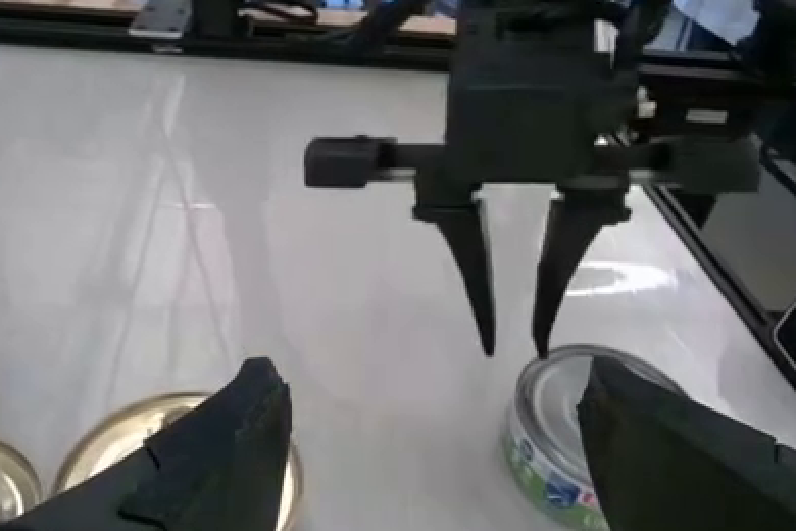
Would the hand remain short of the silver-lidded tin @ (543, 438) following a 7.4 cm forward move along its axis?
Yes.
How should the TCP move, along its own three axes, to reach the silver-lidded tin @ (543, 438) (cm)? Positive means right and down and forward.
[6.3, 10.5, 14.8]
